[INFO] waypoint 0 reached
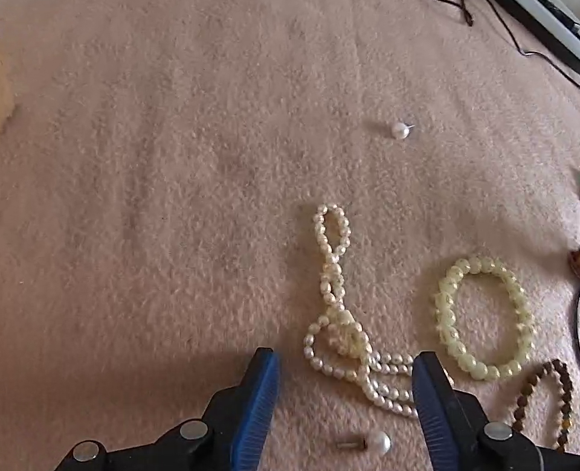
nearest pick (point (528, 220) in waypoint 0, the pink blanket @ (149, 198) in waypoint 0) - The pink blanket @ (149, 198) in waypoint 0
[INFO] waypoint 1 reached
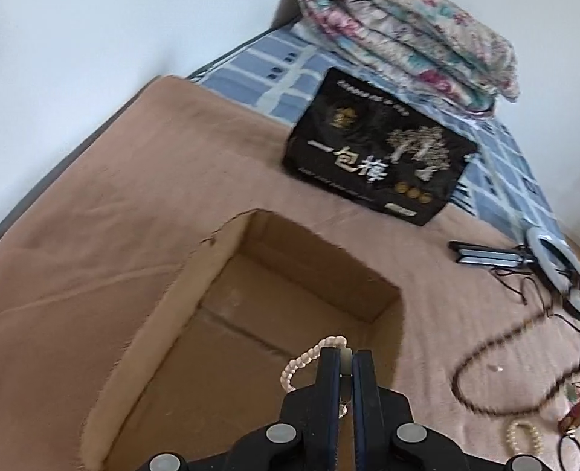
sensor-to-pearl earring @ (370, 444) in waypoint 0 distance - 11.6cm
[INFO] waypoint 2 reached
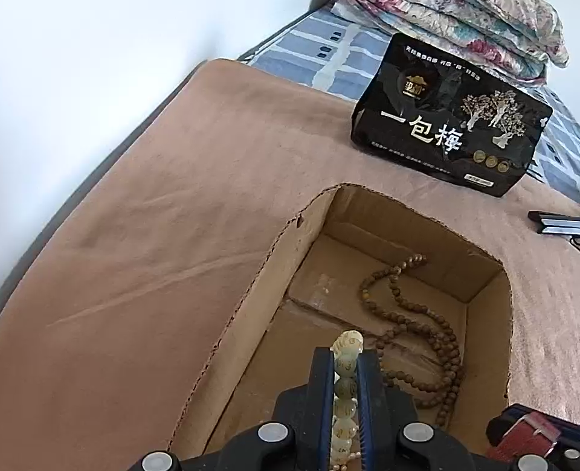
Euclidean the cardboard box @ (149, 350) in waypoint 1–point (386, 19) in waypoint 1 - 106.5cm
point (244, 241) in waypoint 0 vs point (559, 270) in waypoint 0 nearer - Point (244, 241) in waypoint 0
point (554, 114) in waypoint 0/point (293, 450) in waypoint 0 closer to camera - Point (293, 450) in waypoint 0
